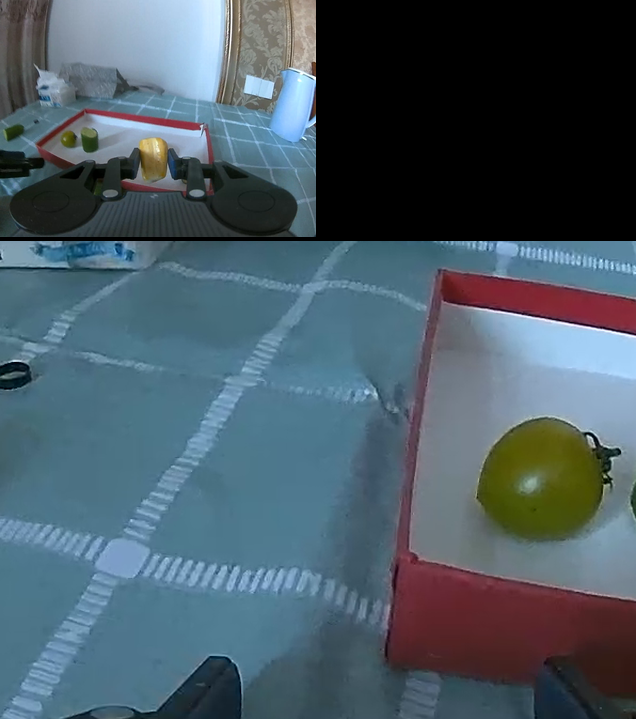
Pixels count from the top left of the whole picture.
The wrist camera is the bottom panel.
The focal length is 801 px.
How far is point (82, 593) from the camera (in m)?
0.199
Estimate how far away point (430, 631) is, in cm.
18.0
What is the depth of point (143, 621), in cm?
19.4
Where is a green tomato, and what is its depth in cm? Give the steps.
Location: (541, 479)
Edges: (518, 539), (567, 422)
Apparent size = √((567 − 518)² + (539 − 422)²) = 127 px
Real size ≈ 3.6 cm
Distance from the camera = focal length × real size ÷ apparent size = 801 × 3.6 ÷ 127 = 22.7 cm
